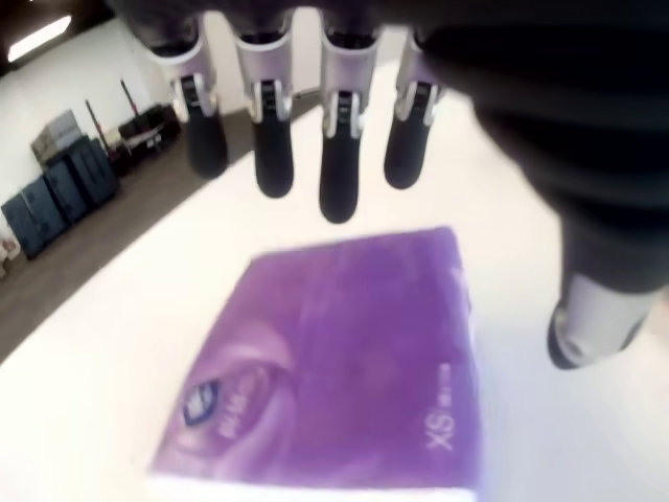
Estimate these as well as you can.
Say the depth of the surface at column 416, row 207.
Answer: The depth is 37.2 centimeters.
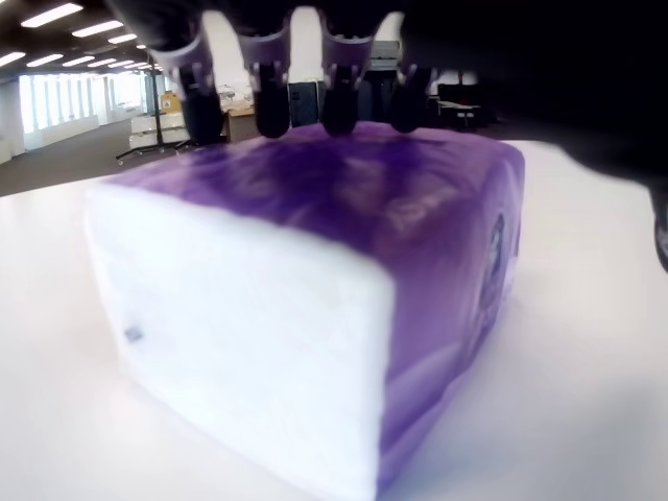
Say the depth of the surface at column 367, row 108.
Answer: The depth is 612.0 centimeters.
